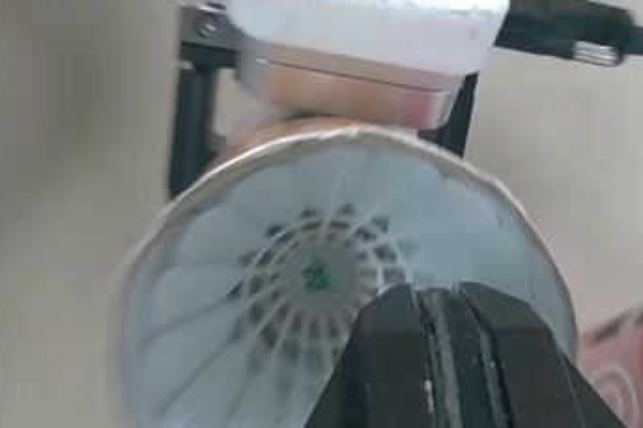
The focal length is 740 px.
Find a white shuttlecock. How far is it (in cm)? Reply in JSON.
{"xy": [253, 275], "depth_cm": 12.9}
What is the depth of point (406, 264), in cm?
13.2
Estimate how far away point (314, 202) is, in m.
0.12
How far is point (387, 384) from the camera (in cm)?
6.8
